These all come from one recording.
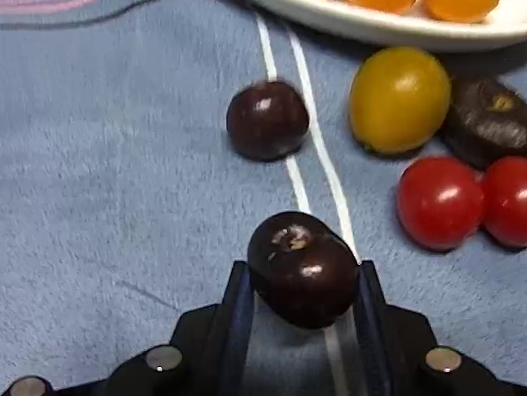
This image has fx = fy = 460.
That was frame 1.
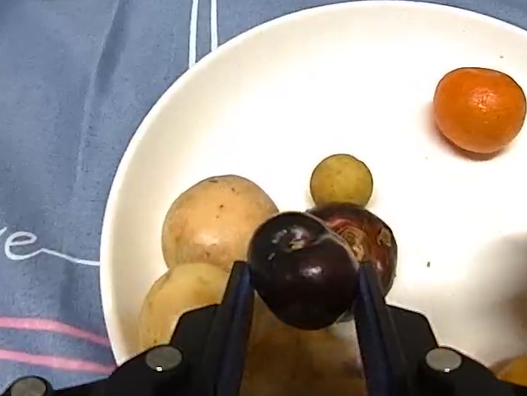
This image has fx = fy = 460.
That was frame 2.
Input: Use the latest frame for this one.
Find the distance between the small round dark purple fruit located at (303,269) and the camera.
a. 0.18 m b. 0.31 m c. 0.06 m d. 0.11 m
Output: d
